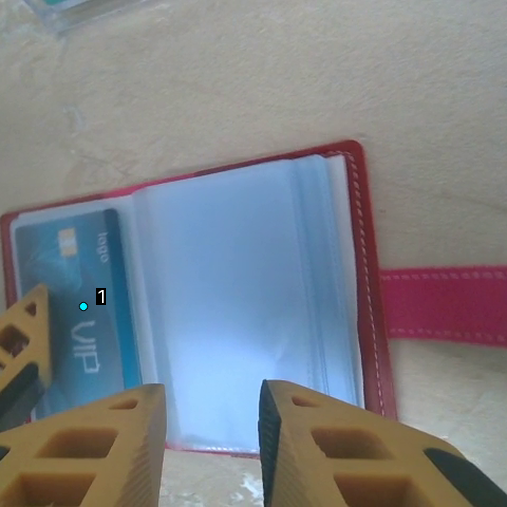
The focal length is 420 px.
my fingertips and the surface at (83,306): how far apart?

0.092 m

